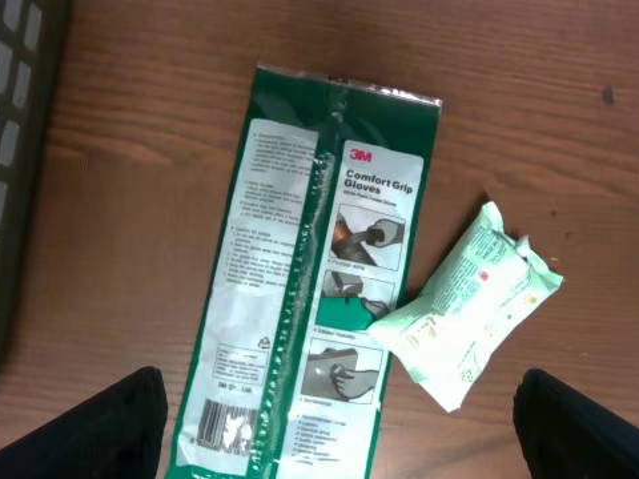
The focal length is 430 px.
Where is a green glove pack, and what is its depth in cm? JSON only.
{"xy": [278, 417], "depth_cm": 28.2}
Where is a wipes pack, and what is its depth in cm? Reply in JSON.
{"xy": [491, 281], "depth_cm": 28.6}
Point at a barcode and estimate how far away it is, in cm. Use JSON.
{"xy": [225, 426], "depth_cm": 27.8}
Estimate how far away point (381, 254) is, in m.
0.301
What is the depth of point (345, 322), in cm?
29.3
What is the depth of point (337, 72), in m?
0.320
